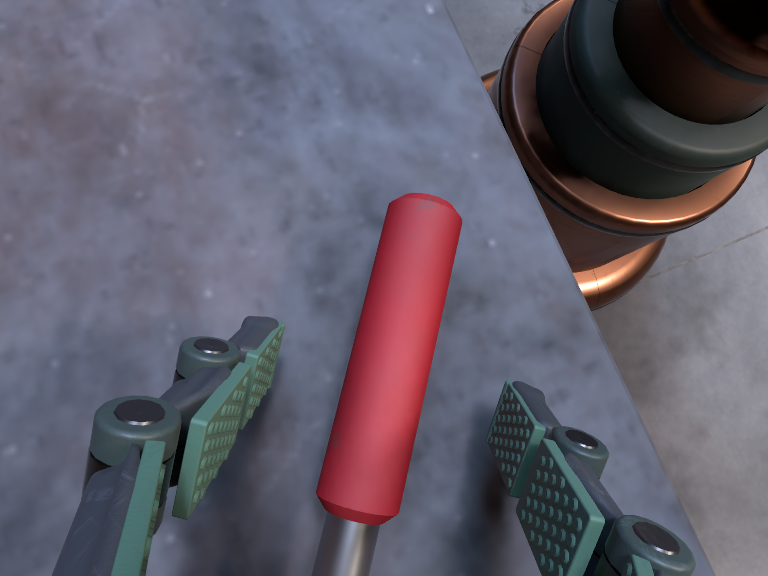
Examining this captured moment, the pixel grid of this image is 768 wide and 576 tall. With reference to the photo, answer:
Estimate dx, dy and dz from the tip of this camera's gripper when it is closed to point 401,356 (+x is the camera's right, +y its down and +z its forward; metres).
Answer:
(0.004, -0.015, 0.002)

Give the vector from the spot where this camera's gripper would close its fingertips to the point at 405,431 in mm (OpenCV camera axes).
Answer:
(6, 8, 1)

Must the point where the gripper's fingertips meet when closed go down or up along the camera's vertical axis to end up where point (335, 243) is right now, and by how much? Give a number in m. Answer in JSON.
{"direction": "up", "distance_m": 0.056}

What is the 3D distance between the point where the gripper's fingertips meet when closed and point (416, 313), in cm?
3.1

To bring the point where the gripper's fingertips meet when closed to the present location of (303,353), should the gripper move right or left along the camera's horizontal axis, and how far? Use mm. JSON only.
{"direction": "left", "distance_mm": 33}

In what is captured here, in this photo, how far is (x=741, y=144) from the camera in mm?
591

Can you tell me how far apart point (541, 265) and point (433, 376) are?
0.07m

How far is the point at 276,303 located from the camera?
21.4 centimetres

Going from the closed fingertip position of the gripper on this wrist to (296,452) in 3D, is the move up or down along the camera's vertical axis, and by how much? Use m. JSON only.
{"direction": "down", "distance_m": 0.026}

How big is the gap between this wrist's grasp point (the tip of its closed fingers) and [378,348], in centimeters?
1.8

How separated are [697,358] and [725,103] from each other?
78.0 centimetres

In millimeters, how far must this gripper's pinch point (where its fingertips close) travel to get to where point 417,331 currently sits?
26

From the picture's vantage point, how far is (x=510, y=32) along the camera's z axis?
50.24 inches

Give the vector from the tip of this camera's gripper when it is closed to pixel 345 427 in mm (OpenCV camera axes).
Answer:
(-13, 7, 1)

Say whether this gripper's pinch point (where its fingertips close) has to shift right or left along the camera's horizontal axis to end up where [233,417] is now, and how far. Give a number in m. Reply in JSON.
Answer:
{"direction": "left", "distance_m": 0.039}

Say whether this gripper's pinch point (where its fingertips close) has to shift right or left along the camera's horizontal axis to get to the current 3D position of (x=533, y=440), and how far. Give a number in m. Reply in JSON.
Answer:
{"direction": "right", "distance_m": 0.042}

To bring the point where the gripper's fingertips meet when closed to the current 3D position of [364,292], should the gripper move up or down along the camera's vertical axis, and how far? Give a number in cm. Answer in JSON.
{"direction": "up", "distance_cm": 3.5}

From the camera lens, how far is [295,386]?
0.21 meters

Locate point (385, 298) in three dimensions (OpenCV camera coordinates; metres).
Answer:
(0.001, 0.003, 0.174)
